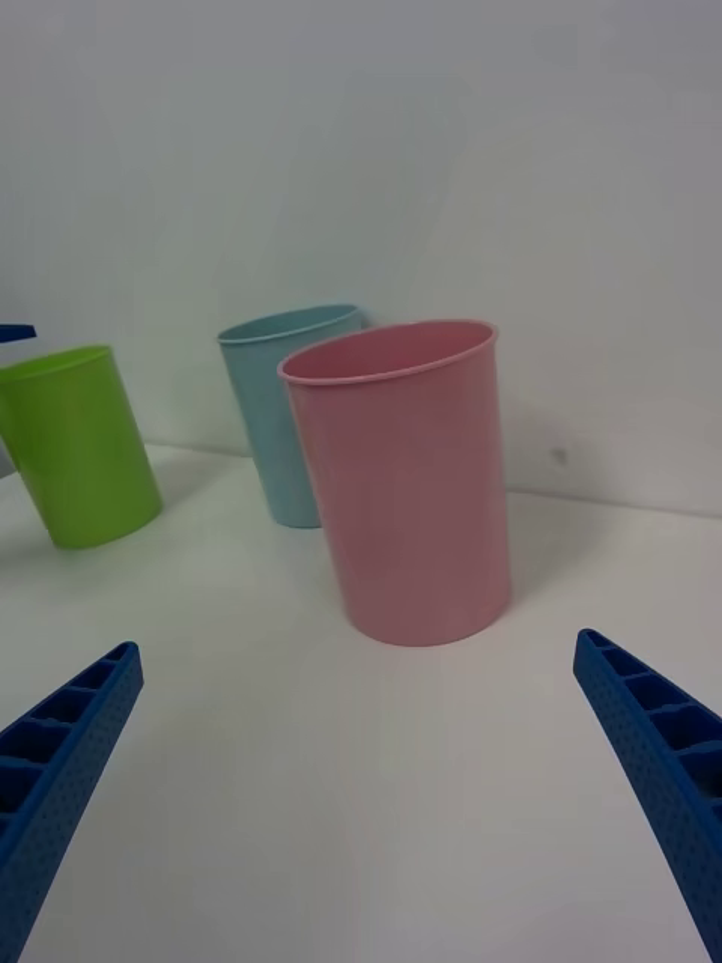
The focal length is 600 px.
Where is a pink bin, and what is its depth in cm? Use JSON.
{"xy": [405, 482], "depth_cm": 38.7}
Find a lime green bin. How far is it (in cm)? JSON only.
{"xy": [74, 444], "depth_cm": 67.7}
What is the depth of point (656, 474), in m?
0.529
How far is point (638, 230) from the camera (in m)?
0.441
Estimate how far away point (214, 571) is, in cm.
62.3
